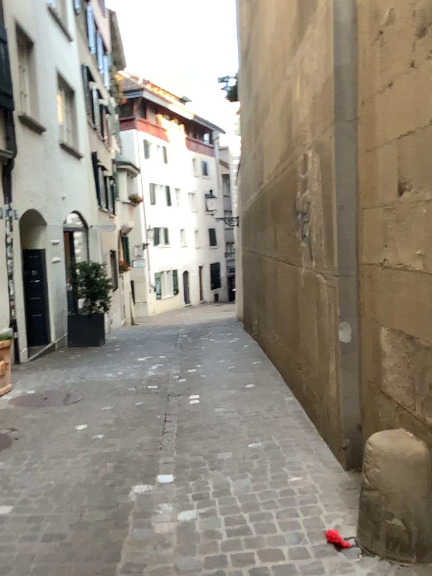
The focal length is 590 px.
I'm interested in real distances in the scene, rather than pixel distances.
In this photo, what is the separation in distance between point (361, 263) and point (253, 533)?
4.85 ft

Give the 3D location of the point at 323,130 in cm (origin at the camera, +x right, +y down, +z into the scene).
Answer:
(72, -105, 386)

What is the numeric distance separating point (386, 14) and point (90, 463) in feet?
10.2

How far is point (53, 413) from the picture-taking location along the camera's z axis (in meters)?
5.06

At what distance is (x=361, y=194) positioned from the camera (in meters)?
3.17

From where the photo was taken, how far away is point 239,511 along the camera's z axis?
3010mm

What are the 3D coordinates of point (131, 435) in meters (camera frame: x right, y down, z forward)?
(-0.62, 1.09, 4.38)

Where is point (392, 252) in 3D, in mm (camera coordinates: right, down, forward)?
(844, -169, 2792)

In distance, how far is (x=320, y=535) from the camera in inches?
105

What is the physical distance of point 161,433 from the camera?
4435 millimetres

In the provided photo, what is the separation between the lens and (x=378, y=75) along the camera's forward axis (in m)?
2.87

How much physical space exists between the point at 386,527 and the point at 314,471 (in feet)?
3.07

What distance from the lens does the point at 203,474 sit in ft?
11.6

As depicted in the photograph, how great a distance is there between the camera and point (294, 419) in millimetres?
4571

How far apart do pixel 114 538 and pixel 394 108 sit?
239 cm

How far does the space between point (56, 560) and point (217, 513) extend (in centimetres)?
80

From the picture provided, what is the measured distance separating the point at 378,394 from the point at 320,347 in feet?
3.87

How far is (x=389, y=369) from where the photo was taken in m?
2.91
